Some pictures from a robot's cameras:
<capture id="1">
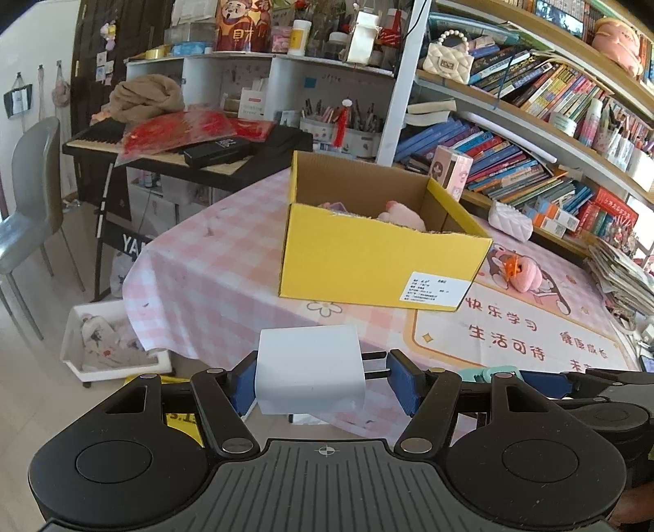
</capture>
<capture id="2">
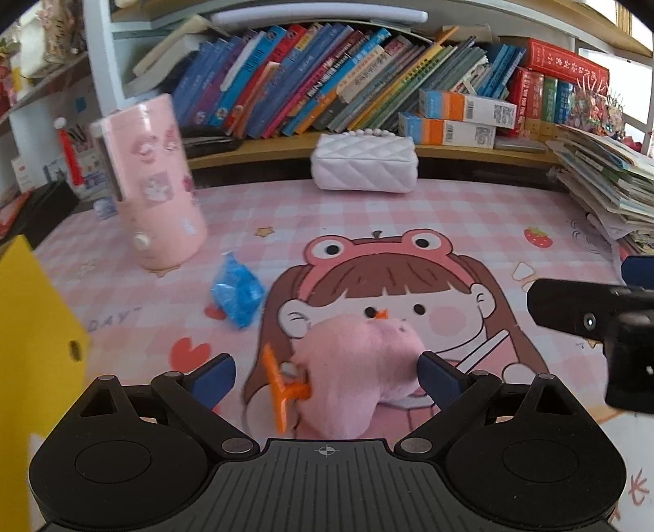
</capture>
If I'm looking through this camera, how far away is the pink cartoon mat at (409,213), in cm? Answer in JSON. {"result_cm": 32}
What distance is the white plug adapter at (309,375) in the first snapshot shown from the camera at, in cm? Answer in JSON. {"result_cm": 12}
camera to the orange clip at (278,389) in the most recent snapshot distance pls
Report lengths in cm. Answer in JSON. {"result_cm": 14}
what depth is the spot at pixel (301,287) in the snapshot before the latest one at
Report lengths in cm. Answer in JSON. {"result_cm": 34}
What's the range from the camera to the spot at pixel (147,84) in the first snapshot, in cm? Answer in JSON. {"result_cm": 81}
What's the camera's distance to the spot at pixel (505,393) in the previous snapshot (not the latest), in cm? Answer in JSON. {"result_cm": 8}
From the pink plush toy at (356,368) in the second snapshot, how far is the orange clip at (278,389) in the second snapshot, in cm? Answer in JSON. {"result_cm": 4}
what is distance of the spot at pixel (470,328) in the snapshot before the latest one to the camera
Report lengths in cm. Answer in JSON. {"result_cm": 37}
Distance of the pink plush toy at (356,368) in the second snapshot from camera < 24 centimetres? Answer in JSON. {"result": true}
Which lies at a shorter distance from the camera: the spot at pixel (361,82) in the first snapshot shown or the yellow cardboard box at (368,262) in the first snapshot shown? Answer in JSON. {"result": "yellow cardboard box at (368,262) in the first snapshot shown"}
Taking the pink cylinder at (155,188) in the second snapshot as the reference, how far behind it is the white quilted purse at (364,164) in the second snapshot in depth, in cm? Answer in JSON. {"result_cm": 9}
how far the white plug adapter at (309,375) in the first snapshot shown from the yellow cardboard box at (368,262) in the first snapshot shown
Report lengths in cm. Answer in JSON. {"result_cm": 22}
